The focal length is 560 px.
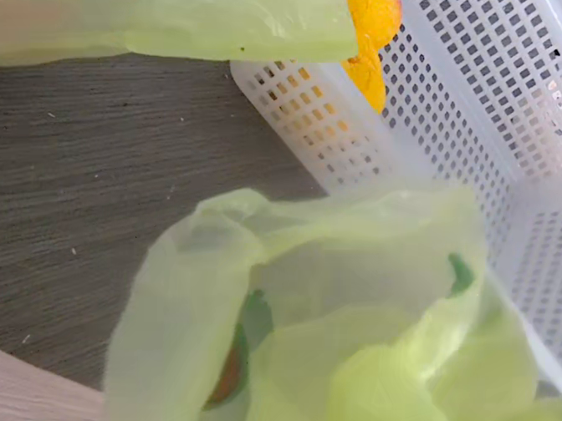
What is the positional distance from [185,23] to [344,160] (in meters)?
0.148

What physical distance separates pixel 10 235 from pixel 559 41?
16.20 inches

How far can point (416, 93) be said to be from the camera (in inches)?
18.32

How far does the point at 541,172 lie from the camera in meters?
0.513

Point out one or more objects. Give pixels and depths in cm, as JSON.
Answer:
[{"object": "white basket", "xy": [487, 48], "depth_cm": 47.1}]

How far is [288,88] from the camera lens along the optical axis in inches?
12.64

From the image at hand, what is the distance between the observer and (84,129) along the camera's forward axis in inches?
12.15

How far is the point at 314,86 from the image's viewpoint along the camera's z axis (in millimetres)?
298

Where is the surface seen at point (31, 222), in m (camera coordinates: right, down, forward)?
(-0.108, 0.007, 0.283)

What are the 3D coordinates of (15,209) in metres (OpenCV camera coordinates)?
(-0.114, 0.002, 0.281)

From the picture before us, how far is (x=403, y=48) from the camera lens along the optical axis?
47.0 cm

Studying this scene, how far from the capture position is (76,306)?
0.929 ft

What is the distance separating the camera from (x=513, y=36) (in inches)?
18.03
